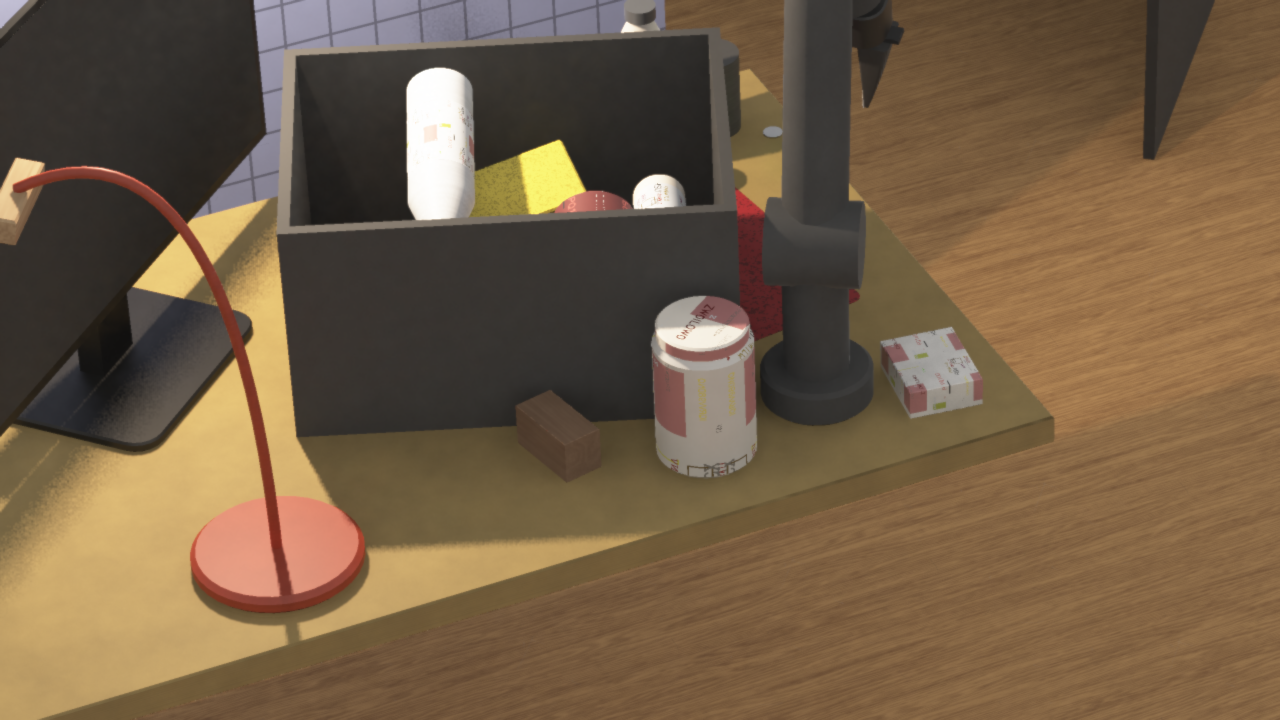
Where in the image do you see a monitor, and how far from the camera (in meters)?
(99, 238), 4.338 meters

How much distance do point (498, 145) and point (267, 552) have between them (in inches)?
20.83

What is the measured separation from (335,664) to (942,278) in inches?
37.41

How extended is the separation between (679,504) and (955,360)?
298 millimetres

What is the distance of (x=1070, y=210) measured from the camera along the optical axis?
5.761m

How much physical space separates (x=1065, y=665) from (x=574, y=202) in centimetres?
99.1

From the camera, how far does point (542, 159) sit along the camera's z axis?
4466 millimetres

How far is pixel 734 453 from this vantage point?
168.25 inches

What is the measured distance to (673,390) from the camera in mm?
4235

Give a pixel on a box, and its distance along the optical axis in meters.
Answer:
[931, 372], 4.354 meters

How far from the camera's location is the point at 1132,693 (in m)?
5.041

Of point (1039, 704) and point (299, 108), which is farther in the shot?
point (1039, 704)

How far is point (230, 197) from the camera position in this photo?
16.242ft

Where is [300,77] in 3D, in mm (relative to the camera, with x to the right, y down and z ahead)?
(-312, -259, 4477)

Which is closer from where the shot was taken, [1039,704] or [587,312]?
[587,312]

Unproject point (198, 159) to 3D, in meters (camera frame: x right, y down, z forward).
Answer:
(-0.406, -0.185, 4.491)

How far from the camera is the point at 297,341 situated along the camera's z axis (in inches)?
169.16

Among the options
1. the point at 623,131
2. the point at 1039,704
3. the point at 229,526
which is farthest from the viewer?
the point at 1039,704

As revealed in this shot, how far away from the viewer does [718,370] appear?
4214 millimetres
